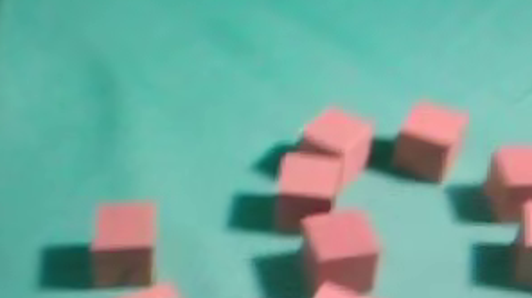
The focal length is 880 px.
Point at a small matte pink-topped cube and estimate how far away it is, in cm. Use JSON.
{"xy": [342, 243], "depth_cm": 42.8}
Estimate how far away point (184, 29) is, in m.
0.65
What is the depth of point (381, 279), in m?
0.44
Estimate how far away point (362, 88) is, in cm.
57.8
